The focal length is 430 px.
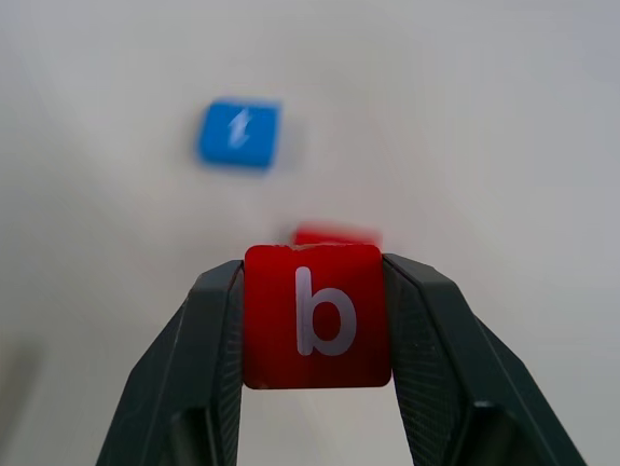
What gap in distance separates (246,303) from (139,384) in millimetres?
34

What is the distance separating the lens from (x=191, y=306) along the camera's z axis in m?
0.071

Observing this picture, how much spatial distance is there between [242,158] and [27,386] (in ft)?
0.382

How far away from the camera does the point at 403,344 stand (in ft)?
0.271

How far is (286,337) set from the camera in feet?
0.296

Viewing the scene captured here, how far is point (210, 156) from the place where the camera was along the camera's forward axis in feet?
0.591

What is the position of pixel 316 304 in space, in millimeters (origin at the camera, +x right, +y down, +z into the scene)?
(1, 16, 92)

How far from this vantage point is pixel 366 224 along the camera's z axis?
183mm

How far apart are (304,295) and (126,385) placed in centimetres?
4.2

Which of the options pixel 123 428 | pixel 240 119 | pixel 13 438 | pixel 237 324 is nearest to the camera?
pixel 123 428

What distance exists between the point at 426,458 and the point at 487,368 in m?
0.020

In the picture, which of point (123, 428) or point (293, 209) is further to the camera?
point (293, 209)

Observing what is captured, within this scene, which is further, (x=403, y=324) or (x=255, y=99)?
(x=255, y=99)

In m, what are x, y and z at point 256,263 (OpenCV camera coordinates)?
(-0.012, 0.007, 0.096)

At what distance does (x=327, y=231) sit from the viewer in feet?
0.585

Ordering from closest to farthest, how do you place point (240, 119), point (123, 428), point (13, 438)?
1. point (123, 428)
2. point (13, 438)
3. point (240, 119)

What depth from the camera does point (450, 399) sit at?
0.062 meters

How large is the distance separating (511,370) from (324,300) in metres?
0.040

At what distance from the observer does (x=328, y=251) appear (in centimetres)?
9.7

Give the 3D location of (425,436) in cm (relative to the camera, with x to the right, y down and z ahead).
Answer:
(1.9, 3.4, 7.0)

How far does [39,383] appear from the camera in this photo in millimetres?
142

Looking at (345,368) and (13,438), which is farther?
(13,438)
